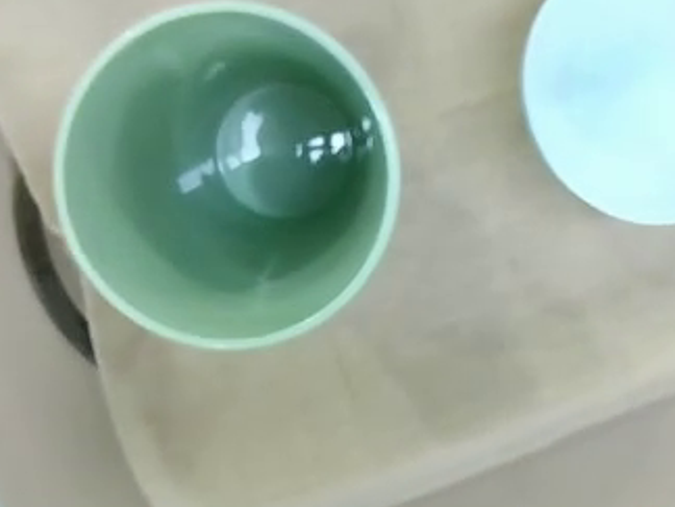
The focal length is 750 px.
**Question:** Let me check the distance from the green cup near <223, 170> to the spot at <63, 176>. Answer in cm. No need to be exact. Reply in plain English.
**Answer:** Approximately 16 cm.

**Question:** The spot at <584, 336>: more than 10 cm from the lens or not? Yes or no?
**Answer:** yes

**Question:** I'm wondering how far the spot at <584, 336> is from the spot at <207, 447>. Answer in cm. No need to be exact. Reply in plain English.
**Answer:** I get 19 cm.

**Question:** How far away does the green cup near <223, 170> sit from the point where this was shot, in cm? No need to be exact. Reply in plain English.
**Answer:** 33 cm or so.

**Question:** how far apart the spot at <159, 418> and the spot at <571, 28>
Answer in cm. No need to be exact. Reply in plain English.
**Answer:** Best guess: 25 cm.

